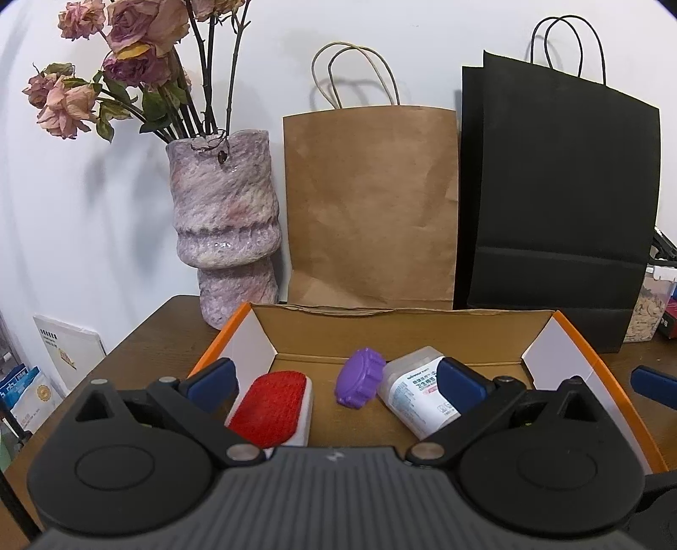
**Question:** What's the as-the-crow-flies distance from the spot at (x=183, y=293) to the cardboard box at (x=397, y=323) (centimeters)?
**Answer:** ~39.1 cm

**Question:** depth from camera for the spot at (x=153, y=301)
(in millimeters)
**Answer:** ~531 mm

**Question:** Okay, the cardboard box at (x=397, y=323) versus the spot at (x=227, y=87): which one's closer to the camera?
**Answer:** The cardboard box at (x=397, y=323)

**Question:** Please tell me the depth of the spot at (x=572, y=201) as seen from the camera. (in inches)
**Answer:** ~9.8 in

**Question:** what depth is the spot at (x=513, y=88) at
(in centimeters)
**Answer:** ~22.4 cm

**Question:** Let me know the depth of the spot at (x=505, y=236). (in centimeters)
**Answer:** ~27.7 cm

